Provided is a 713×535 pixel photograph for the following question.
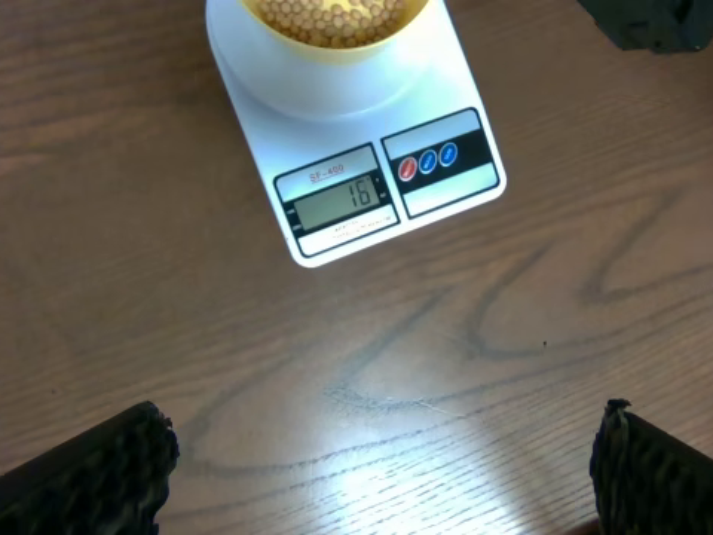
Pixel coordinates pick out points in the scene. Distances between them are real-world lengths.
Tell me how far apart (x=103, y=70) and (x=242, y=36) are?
0.10m

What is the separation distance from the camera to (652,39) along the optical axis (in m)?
0.13

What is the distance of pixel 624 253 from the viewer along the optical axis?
0.34 meters

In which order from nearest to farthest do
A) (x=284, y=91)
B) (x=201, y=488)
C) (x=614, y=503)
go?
(x=614, y=503) → (x=284, y=91) → (x=201, y=488)

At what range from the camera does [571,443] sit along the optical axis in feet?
1.08

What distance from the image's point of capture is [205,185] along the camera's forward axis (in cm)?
32.6

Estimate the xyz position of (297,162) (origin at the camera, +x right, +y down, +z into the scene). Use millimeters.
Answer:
(-36, -66, 306)

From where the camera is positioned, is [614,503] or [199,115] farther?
[199,115]

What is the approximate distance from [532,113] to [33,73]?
1.098ft

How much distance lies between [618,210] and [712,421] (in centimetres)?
17.1

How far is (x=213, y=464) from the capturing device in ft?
1.06

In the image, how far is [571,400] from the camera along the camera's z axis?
0.33 meters

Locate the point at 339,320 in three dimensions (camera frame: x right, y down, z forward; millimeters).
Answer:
(-11, 36, 327)

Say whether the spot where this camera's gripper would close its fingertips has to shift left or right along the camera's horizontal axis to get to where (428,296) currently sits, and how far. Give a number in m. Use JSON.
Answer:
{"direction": "right", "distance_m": 0.045}

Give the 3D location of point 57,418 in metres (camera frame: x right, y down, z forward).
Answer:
(-0.191, 0.097, 0.319)

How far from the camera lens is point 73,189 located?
12.72 inches

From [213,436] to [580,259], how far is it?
279 mm

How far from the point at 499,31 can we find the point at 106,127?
0.28 m

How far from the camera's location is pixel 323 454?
12.78 inches

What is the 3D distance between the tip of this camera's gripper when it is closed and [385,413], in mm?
241

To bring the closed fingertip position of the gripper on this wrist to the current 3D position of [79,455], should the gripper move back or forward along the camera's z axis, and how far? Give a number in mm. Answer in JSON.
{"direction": "back", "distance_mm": 18}

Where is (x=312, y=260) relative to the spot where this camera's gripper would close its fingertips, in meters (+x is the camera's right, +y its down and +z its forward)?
(-0.033, -0.038, 0.218)

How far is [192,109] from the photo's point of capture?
327 millimetres

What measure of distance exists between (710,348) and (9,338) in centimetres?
48.2

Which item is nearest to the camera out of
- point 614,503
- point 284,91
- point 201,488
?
point 614,503

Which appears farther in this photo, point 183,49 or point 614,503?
point 183,49

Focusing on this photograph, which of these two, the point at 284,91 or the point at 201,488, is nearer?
the point at 284,91
